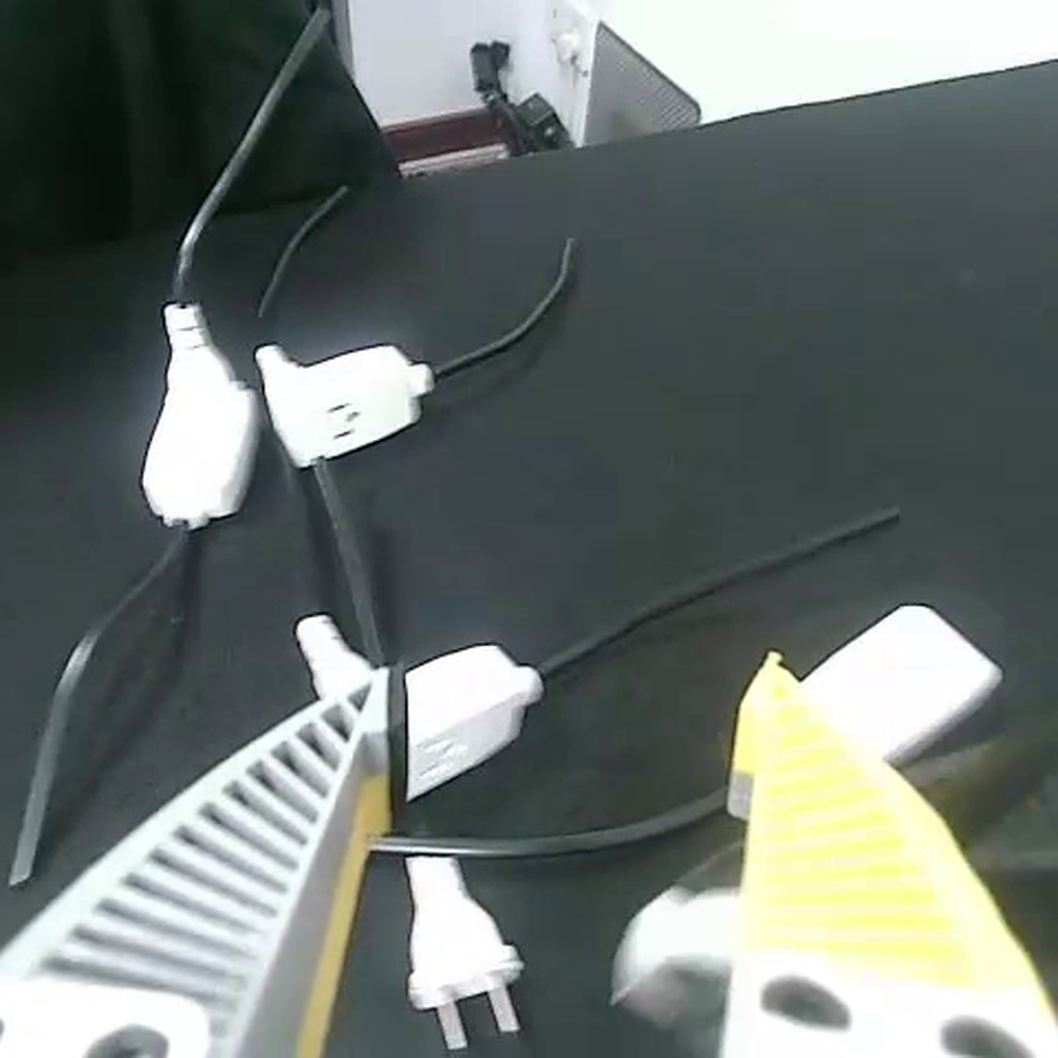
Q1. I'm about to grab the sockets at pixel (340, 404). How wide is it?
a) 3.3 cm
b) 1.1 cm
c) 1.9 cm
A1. a

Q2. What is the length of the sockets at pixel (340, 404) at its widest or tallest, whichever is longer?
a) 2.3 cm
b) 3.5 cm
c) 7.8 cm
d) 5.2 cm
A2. d

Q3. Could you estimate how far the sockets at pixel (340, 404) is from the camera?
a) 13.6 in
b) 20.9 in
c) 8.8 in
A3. a

